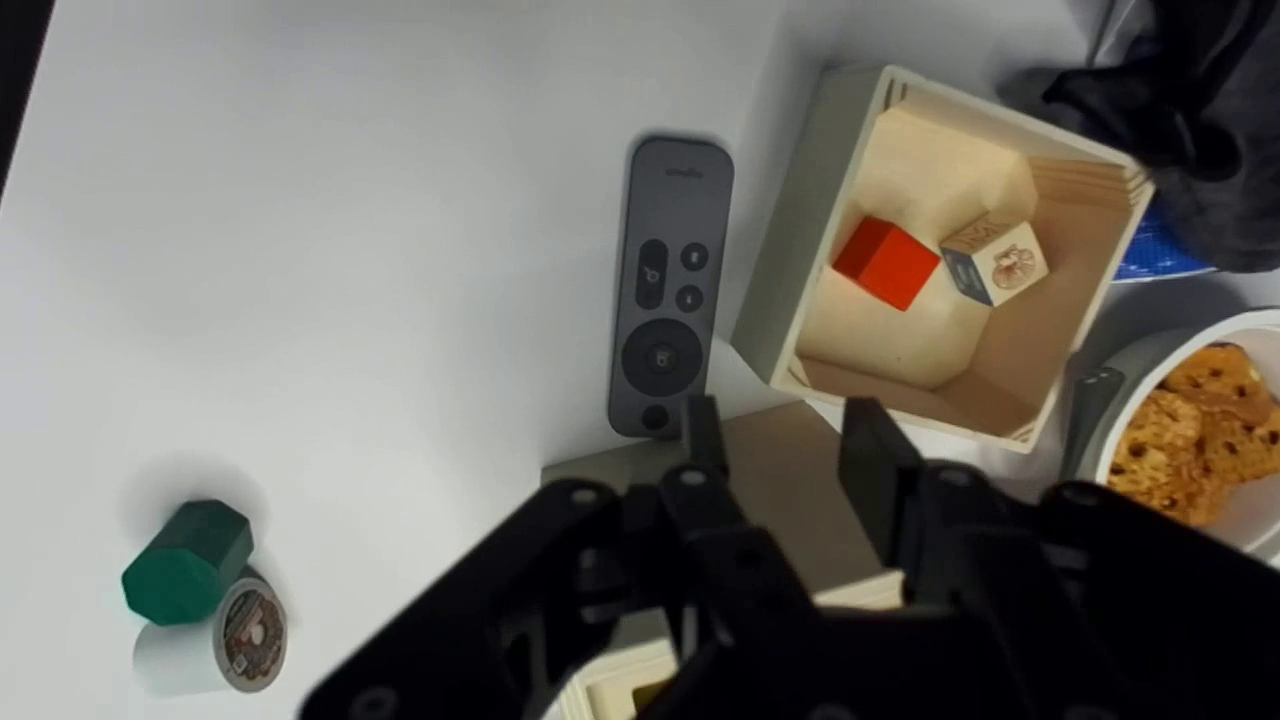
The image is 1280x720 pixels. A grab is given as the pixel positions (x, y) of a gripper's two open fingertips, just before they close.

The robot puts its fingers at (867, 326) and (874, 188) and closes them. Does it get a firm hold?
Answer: Yes

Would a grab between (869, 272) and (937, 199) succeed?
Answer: No

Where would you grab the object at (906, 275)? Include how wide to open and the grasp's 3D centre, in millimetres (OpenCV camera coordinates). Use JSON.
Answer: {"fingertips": [[832, 325], [916, 191]], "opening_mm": 72, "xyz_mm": [110, -49, 349]}

